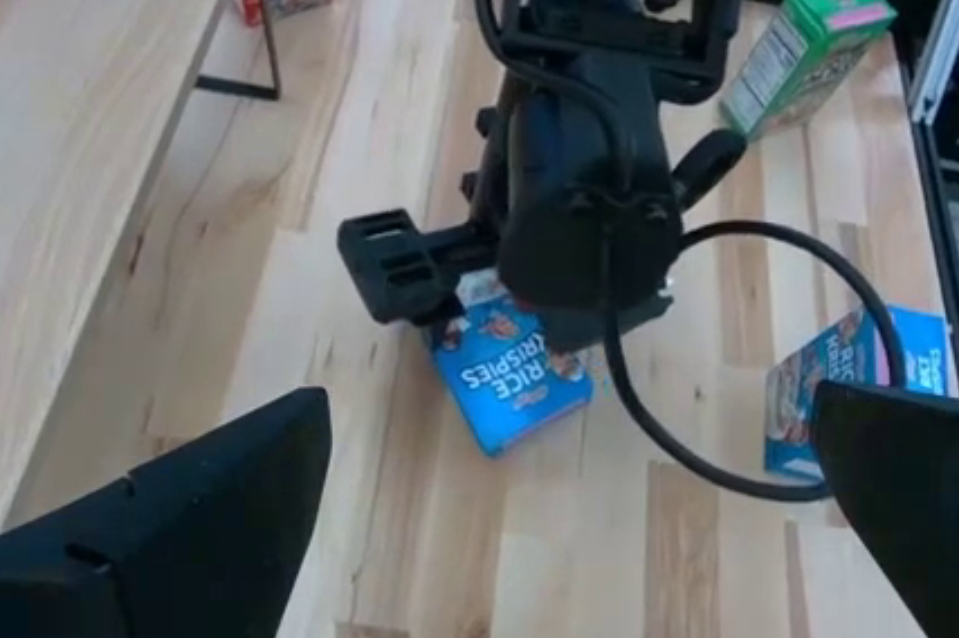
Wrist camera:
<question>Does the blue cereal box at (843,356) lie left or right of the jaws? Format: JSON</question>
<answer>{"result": "right"}</answer>
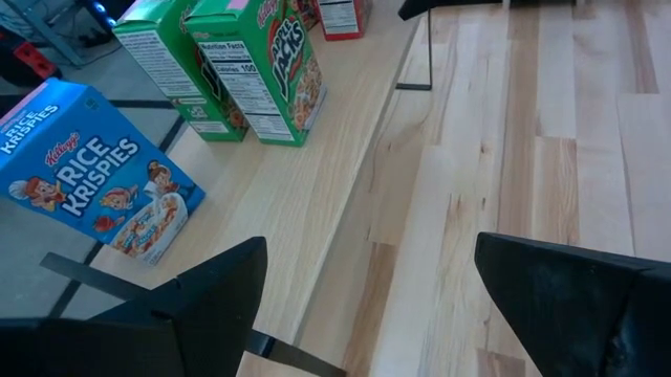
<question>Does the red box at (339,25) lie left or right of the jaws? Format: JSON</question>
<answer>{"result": "left"}</answer>
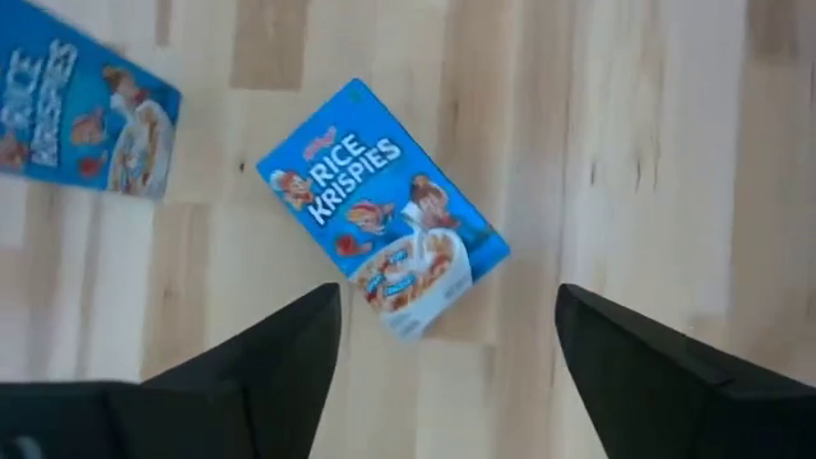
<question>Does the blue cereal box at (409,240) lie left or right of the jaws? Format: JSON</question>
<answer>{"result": "left"}</answer>
